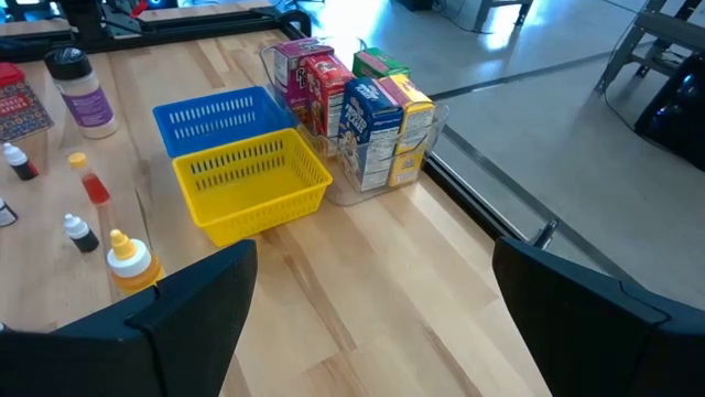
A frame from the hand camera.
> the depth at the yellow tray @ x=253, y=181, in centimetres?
approximately 47 centimetres
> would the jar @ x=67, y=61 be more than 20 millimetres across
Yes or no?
yes
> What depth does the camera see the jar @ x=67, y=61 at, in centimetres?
approximately 43 centimetres
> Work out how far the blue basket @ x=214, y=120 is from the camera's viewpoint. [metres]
approximately 0.51 metres
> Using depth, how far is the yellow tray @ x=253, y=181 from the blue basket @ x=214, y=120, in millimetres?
approximately 123 millimetres
